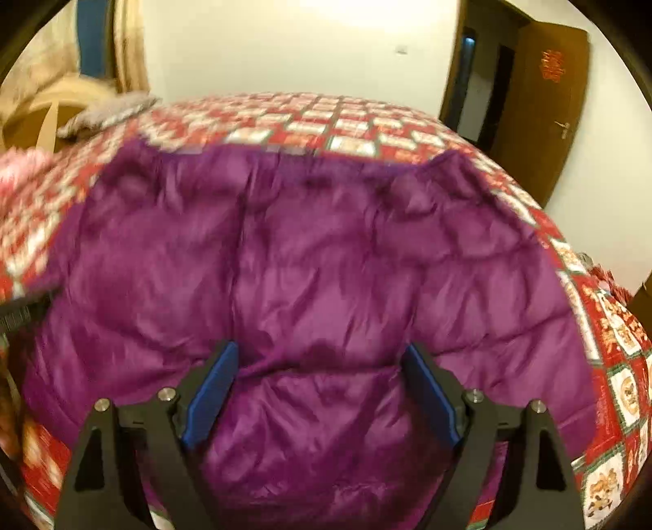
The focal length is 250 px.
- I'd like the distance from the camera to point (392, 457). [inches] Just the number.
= 3.3
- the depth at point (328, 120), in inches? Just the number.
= 20.6
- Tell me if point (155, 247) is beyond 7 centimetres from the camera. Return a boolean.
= True
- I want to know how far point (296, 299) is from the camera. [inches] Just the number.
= 5.3
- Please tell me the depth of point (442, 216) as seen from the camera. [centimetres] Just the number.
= 18.9
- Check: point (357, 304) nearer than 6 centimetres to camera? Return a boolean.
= False
